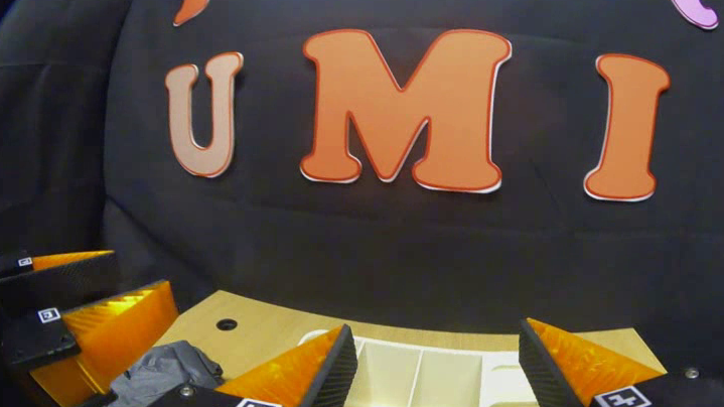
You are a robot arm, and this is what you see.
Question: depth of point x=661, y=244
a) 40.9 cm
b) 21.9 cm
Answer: a) 40.9 cm

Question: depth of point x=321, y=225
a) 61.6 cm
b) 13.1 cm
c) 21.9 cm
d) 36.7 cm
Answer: a) 61.6 cm

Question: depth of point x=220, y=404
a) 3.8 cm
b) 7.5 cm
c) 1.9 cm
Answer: b) 7.5 cm

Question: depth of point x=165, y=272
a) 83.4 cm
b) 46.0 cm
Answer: a) 83.4 cm

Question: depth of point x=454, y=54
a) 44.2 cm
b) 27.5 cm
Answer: a) 44.2 cm

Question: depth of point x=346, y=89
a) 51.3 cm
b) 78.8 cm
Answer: a) 51.3 cm

